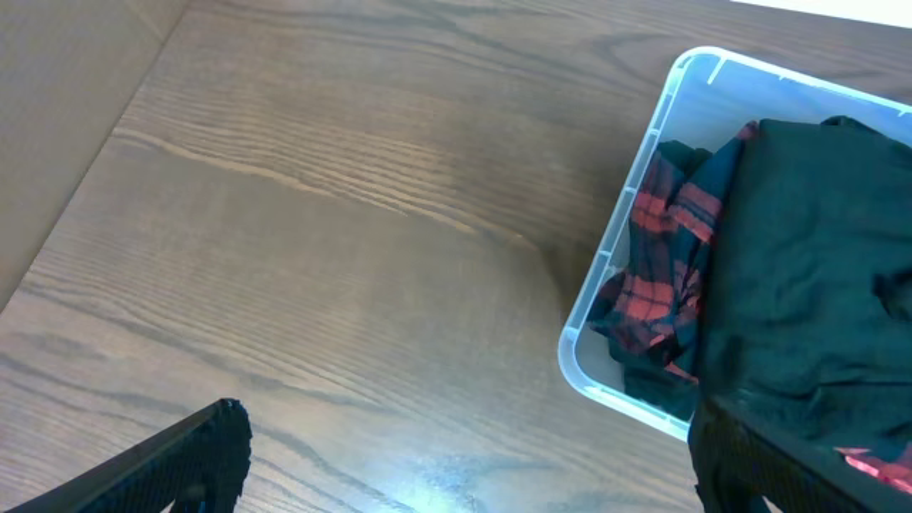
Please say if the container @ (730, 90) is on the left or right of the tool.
Right
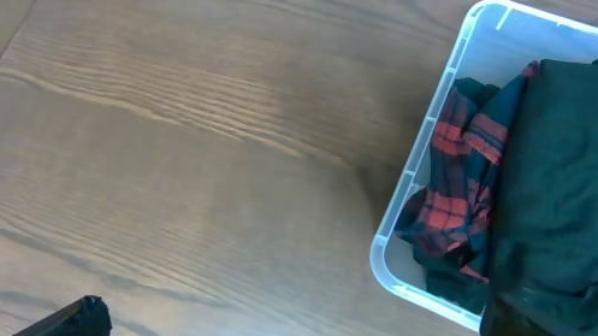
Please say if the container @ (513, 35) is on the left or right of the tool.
Right
